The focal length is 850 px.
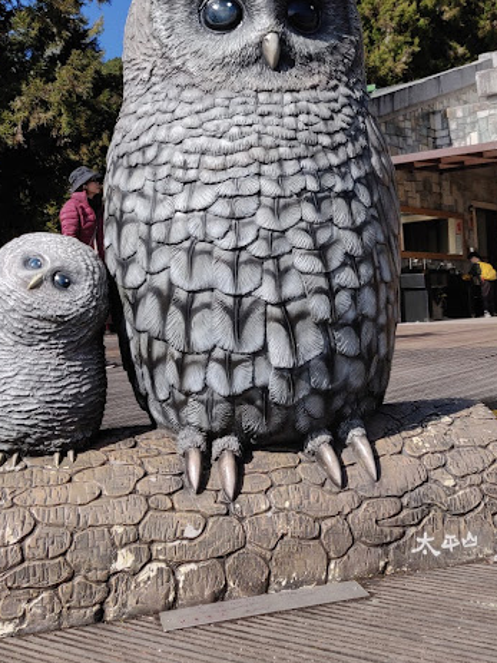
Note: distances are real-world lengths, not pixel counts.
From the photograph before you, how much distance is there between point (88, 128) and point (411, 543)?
49.4 ft

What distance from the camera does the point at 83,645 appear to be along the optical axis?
220 cm

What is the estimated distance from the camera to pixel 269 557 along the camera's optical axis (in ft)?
8.02

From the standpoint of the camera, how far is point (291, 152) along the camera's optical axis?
95.0 inches

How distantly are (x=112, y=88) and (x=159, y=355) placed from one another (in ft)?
51.4

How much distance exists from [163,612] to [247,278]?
92cm

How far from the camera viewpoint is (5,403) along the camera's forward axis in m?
2.47

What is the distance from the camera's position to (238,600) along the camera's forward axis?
7.86 feet

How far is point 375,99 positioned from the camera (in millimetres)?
15381

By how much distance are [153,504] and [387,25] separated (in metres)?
20.9

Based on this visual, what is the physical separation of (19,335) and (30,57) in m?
15.8

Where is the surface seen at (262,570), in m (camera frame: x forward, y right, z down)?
(2.44, 0.04, 0.66)

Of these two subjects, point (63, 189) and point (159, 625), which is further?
point (63, 189)

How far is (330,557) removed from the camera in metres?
2.49

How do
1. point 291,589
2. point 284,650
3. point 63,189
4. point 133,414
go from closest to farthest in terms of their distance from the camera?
point 284,650, point 291,589, point 133,414, point 63,189

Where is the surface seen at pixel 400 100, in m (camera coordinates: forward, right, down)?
(15.32, 2.82, -4.28)

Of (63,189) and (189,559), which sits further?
(63,189)

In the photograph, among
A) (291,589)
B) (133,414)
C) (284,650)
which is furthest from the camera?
(133,414)

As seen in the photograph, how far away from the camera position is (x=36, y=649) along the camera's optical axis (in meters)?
2.19

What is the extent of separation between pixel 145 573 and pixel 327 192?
1162 mm

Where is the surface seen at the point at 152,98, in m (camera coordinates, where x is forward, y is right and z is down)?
(2.55, -0.29, -0.71)

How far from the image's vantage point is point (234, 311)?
242cm
